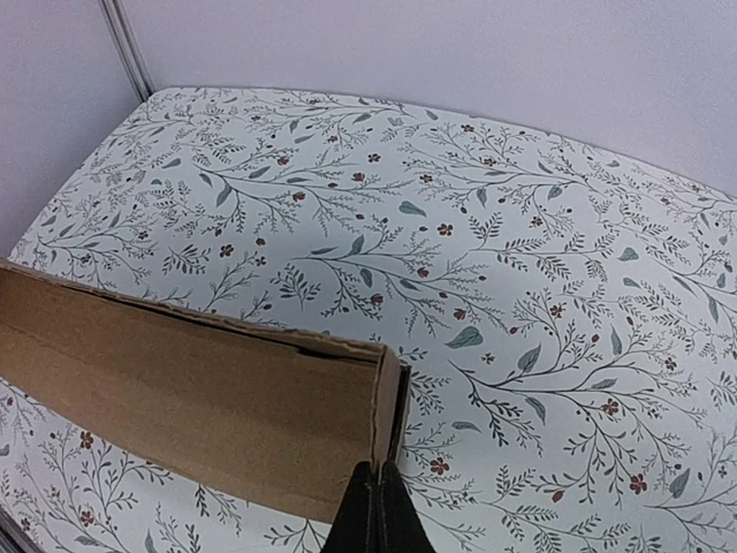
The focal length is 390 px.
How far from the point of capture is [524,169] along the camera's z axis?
1.505 feet

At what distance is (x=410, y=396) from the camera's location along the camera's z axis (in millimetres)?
310

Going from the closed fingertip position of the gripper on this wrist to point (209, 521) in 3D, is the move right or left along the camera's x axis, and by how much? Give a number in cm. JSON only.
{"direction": "left", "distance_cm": 13.0}

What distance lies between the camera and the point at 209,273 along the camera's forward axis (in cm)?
39.0

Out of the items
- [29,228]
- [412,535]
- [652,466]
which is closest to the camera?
[412,535]

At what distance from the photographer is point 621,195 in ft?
1.417

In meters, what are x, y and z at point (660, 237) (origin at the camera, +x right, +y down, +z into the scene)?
(0.357, -0.045, 0.391)

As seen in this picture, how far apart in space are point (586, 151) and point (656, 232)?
0.514 ft

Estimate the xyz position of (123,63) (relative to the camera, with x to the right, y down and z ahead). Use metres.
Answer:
(-0.487, -0.416, 0.594)

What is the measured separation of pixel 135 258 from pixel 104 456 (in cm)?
23.0

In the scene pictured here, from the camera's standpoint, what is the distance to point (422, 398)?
31.0 cm

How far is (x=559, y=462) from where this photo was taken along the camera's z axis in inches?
10.60

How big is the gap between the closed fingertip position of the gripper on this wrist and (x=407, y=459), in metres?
0.211

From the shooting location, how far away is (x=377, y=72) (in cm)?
52.5

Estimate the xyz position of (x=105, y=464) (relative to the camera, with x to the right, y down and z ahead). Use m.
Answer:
(-0.244, 0.175, 0.275)

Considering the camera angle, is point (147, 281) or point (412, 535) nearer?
point (412, 535)

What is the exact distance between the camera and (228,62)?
57.8 centimetres

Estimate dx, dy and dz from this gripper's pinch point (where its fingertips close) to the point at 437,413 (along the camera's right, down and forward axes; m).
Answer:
(0.053, 0.059, 0.209)

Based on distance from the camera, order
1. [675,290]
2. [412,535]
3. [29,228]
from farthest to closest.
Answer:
1. [29,228]
2. [675,290]
3. [412,535]

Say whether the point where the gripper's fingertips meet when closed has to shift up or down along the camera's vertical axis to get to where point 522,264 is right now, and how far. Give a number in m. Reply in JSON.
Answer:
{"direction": "up", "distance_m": 0.063}

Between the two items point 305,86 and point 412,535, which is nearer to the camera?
point 412,535

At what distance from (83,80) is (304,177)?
503mm

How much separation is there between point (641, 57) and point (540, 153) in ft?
0.649

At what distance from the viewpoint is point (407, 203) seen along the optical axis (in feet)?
1.413

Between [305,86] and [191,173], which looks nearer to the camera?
[191,173]

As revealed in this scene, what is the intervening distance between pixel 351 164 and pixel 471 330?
0.254 meters

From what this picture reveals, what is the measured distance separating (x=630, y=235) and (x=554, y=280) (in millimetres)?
137
